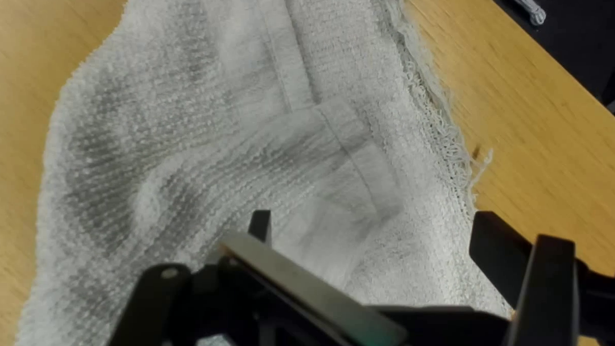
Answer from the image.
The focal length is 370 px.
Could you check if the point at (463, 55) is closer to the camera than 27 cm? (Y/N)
Y

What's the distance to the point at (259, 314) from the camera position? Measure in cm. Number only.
9.6

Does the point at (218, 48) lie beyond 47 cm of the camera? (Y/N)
N

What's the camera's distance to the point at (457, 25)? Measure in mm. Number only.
198

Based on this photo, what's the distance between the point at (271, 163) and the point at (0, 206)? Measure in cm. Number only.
15.2

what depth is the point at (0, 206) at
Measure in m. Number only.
0.206

